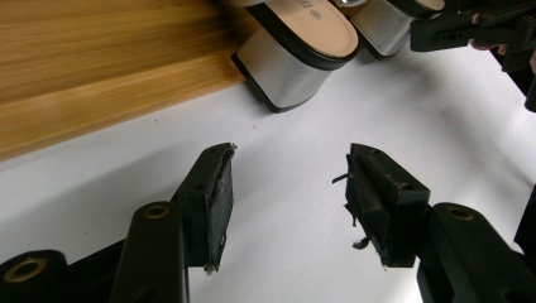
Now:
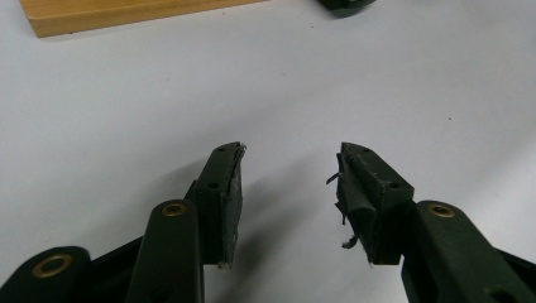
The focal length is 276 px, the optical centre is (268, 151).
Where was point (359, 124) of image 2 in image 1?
[293, 248]
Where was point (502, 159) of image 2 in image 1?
hidden
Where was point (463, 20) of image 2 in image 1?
[396, 98]
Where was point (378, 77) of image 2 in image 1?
[315, 184]
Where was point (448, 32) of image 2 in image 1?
[382, 114]
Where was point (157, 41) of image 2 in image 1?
[71, 175]
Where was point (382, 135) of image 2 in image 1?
[313, 257]
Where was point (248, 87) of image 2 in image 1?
hidden
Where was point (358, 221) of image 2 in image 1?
on the gripper
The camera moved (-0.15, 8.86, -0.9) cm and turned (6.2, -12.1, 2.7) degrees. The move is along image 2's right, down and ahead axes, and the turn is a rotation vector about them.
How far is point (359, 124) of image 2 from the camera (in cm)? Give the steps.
Match in image 1: (293, 248)
Lens distortion: small
With the camera's turn undone = (293, 248) rotated by (-6.2, 12.1, -2.7) degrees = (362, 286)
Parallax in y = 286 - 124 = 162 px
Pixels from centre = 286 - 151 = 135 px
Depth = (focal length * move down - pixels from centre * move ahead) / parallax = (276 * 8.86 - 135 * (-0.9)) / 162 = (2445.36 - (-121.5)) / 162 = 2566.86 / 162 = 15.8 cm
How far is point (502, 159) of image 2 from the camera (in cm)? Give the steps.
Match in image 1: hidden, so can't triangulate
Depth: about 17.5 cm
